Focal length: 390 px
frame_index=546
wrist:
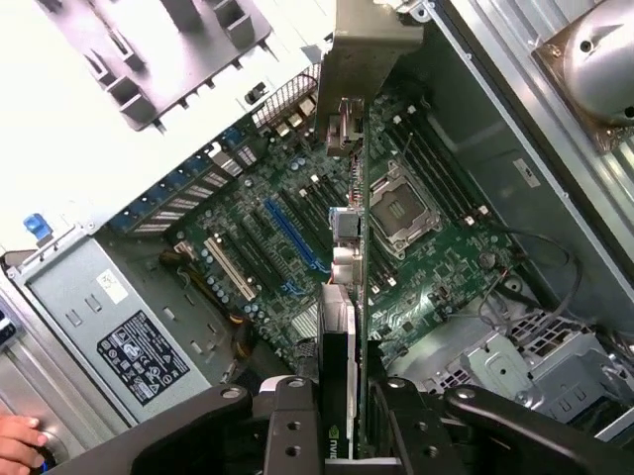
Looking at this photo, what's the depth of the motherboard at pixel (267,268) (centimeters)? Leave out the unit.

45.8

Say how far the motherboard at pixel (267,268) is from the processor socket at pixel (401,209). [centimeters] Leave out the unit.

17.1

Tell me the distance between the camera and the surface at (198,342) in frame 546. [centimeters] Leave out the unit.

35.3

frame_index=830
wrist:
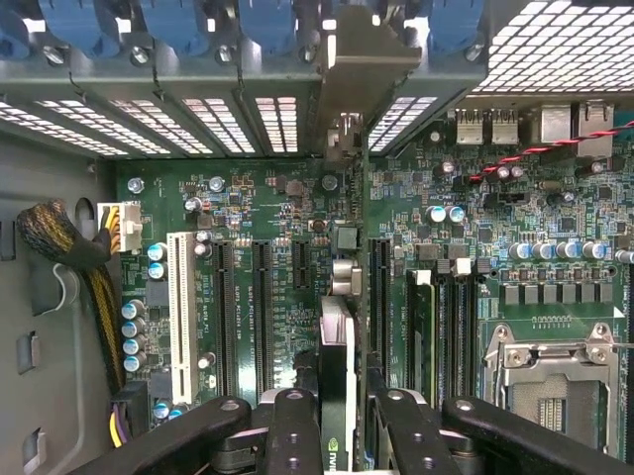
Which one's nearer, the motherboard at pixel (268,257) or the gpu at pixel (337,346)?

gpu

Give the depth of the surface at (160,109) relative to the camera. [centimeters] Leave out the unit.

11.7

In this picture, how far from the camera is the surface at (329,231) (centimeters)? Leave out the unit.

20.4

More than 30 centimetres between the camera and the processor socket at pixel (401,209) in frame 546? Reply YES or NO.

YES

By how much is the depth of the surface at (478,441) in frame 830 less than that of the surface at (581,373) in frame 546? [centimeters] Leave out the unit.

29.9

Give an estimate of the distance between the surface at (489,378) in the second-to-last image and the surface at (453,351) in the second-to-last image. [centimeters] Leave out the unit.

8.8

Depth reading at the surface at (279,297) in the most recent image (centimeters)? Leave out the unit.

20.4

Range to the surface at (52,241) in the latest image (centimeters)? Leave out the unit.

13.3

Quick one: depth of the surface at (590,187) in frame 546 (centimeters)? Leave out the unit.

49.3

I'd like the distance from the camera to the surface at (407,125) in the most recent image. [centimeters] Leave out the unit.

14.2

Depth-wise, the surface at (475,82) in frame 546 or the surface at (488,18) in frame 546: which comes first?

surface at (475,82) in frame 546

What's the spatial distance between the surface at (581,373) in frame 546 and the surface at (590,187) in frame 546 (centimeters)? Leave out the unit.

24.1

